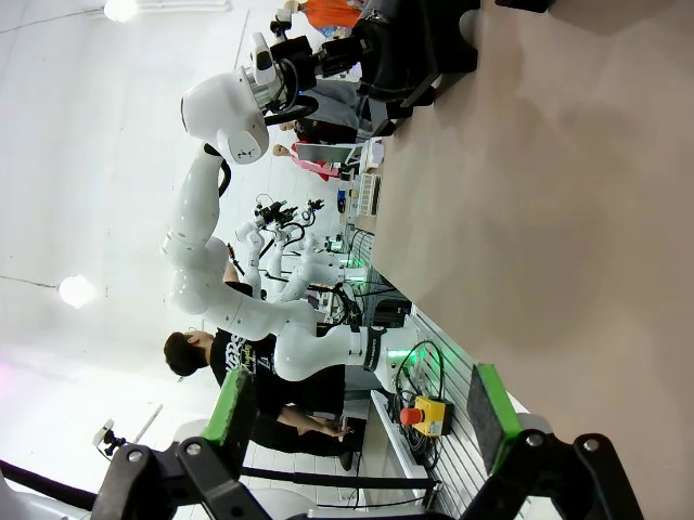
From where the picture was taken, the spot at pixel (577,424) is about 23.9 centimeters away.
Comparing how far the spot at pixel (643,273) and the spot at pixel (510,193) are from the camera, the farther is the spot at pixel (510,193).
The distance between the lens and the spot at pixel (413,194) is 81.4 centimeters.
